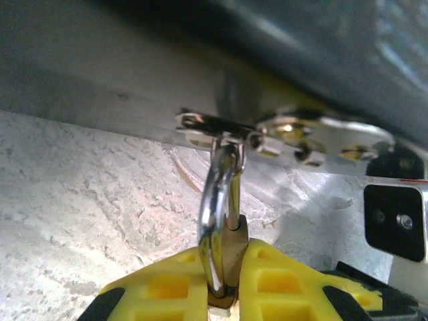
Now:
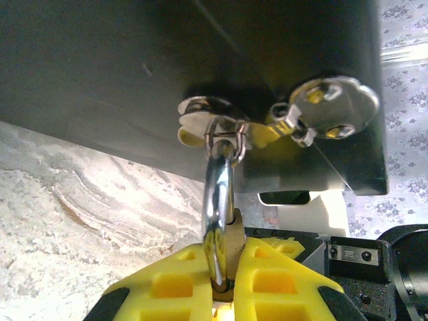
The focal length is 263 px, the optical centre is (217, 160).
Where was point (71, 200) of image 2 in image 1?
[185, 165]
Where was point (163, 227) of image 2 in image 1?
[266, 201]
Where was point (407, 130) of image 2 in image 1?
out of view
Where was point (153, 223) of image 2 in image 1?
[256, 195]
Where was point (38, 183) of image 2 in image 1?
[160, 146]
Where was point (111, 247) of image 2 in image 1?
hidden
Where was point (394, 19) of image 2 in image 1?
out of view
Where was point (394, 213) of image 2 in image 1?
out of view
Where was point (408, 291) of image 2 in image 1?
out of view
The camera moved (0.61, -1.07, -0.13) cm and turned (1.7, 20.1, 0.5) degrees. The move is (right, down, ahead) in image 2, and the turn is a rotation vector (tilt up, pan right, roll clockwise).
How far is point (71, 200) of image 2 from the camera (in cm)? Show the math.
Same point in image 1: (185, 165)
Lens distortion: small
Without the rotation = (185, 165) rotated by (-1.7, -20.1, -0.5) degrees = (83, 175)
Shift in y = 175 - 200 = -25 px
Pixels from centre = 175 - 160 = 15 px
Depth = (focal length * move down - pixels from centre * move ahead) / shift = (263 * (-1.07) - 15 * (-0.13)) / (-25) = (-281.41 - (-1.95)) / (-25) = -279.46 / (-25) = 11.2 cm
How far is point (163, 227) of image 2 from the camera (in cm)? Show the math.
Same point in image 1: (266, 201)
Lens distortion: small
Without the rotation = (266, 201) rotated by (-1.7, -20.1, -0.5) degrees = (173, 209)
Shift in y = 209 - 227 = -18 px
Pixels from centre = 209 - 160 = 49 px
Depth = (focal length * move down - pixels from centre * move ahead) / shift = (263 * (-1.07) - 49 * (-0.13)) / (-18) = (-281.41 - (-6.37)) / (-18) = -275.04 / (-18) = 15.3 cm
